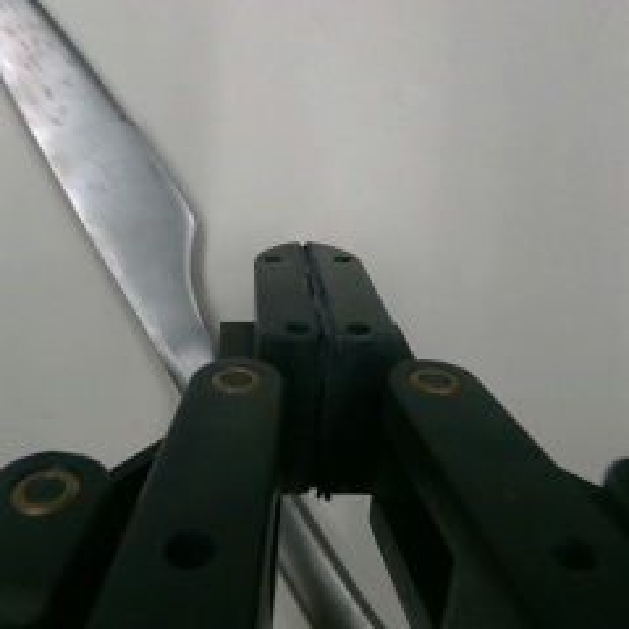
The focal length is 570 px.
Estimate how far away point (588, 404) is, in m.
0.124
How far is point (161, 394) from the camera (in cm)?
12.0
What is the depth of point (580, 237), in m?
0.125
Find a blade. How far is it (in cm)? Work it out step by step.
Position in the image: (121, 190)
Opposite edges: (69, 195), (151, 148)
Apparent size = sqrt((151 - 69)**2 + (195 - 148)**2) = 95 px
True size ~ 2.0 cm
Distance = focal length * true size / apparent size = 570 * 2.0 / 95 = 12.0 cm
